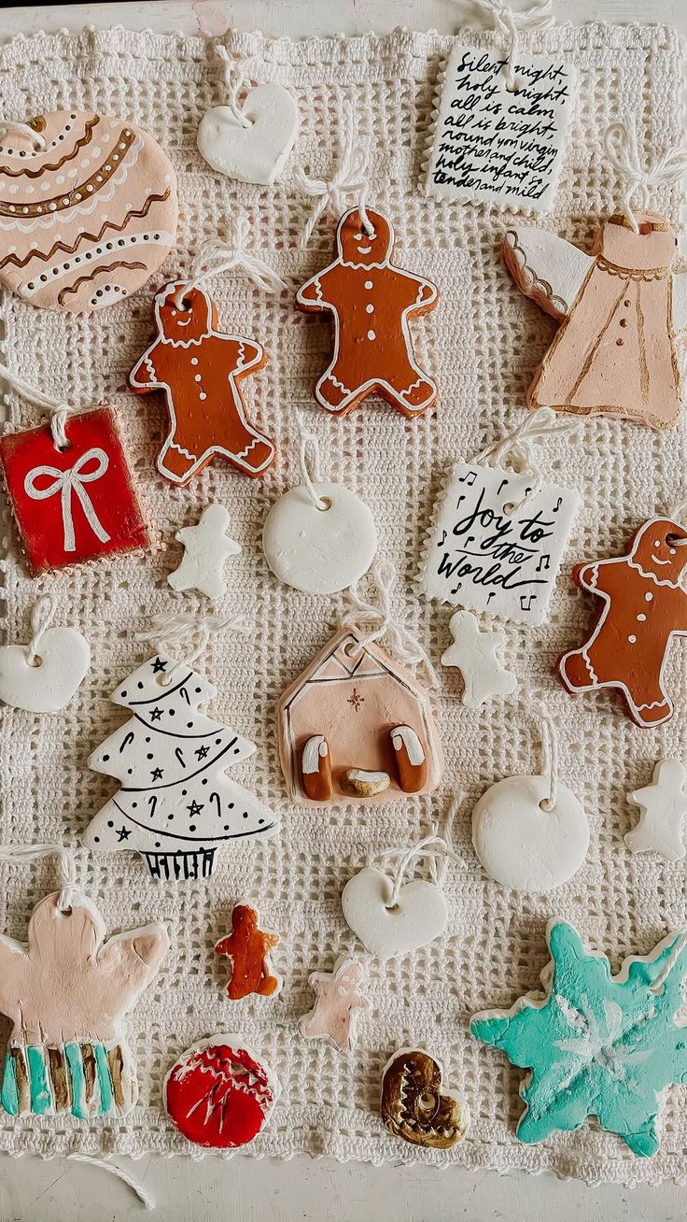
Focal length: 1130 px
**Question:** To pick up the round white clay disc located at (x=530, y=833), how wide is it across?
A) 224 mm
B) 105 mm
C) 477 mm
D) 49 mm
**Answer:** D

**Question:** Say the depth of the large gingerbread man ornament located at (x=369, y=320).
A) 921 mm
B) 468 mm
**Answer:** B

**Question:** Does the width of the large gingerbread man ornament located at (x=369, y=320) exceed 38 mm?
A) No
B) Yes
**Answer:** B

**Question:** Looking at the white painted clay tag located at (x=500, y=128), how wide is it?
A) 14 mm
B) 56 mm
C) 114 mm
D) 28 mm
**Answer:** B

